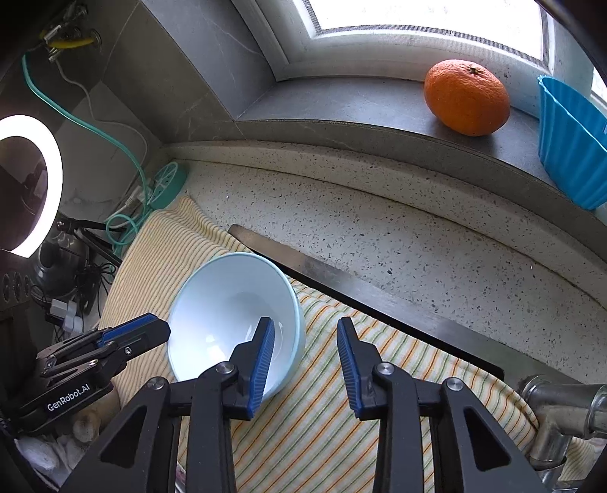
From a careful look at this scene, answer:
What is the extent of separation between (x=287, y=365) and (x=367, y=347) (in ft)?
0.160

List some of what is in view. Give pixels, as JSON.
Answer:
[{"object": "window ledge", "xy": [341, 102]}, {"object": "blue ribbed cup", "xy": [571, 147]}]

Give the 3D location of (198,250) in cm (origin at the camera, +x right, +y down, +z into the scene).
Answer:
(-12.8, -1.6, 26.4)

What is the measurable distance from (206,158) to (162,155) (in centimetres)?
20.9

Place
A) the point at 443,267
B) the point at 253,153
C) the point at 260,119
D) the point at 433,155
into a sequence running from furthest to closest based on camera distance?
1. the point at 253,153
2. the point at 260,119
3. the point at 443,267
4. the point at 433,155

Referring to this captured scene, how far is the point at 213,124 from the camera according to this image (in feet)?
0.974

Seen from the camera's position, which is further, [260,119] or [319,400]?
[260,119]

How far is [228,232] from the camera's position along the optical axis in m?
0.299

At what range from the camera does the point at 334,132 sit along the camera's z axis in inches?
8.13

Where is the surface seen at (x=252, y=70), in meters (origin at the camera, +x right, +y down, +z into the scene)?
(-0.074, -0.275, 0.244)

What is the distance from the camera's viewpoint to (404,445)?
1.65 inches

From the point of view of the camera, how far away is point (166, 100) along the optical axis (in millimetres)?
271

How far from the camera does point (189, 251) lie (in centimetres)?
26.9

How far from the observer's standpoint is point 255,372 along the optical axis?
0.256ft

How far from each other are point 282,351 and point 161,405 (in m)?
0.096

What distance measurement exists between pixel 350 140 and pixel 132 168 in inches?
21.11

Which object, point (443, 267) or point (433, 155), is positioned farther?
point (443, 267)

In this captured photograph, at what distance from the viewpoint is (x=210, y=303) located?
0.175 metres
